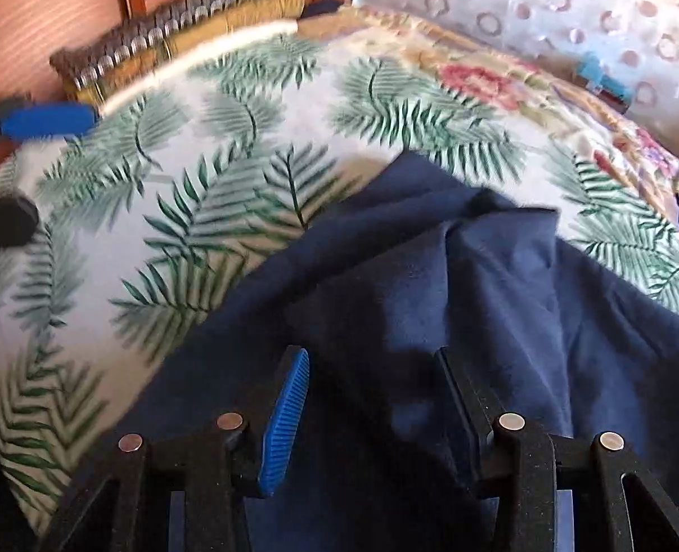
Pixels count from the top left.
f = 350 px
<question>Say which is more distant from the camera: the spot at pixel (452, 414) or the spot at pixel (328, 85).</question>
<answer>the spot at pixel (328, 85)</answer>
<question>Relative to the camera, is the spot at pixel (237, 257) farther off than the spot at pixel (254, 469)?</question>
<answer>yes</answer>
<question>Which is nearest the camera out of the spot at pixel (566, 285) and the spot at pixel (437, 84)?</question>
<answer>the spot at pixel (566, 285)</answer>
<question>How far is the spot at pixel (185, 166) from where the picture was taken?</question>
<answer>21.6 centimetres</answer>
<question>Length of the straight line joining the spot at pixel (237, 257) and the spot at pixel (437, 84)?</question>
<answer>24.9 centimetres</answer>
